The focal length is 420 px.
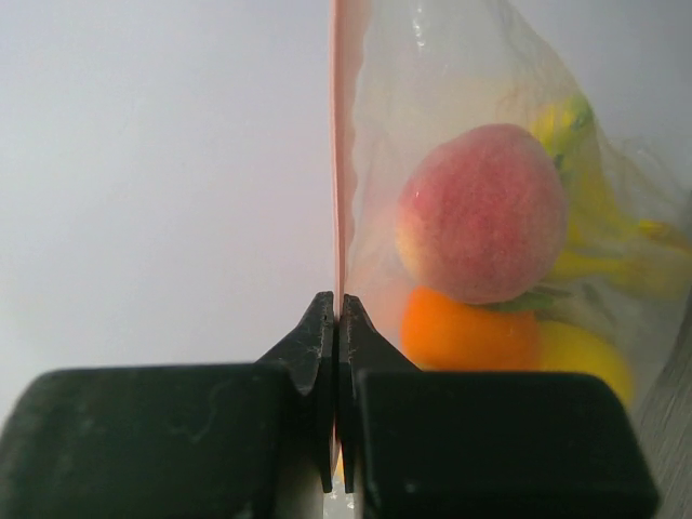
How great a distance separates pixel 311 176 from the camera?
300 mm

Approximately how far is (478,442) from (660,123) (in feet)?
1.391

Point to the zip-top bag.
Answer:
[433, 130]

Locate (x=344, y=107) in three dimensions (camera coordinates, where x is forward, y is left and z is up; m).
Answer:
(0.283, 0.002, 0.101)

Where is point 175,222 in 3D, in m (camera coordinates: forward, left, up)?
(0.310, 0.126, 0.027)

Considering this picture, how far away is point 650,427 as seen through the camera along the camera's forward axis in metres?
0.378

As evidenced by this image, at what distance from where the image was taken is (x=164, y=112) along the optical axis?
0.300m

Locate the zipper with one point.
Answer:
[336, 207]

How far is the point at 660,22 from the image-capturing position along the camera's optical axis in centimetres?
32.6

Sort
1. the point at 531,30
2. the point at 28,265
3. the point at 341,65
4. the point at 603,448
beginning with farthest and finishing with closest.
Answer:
the point at 28,265 > the point at 531,30 > the point at 341,65 > the point at 603,448

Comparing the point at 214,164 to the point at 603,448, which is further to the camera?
the point at 214,164

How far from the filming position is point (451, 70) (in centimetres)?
28.9

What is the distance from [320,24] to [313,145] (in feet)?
0.255

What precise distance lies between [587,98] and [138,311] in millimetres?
390

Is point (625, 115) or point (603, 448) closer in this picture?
point (603, 448)

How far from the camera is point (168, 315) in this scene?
12.83 inches

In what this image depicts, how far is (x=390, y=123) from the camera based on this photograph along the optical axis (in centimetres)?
28.3

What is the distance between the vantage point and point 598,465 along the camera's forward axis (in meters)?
0.031

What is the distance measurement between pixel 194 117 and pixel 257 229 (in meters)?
0.090
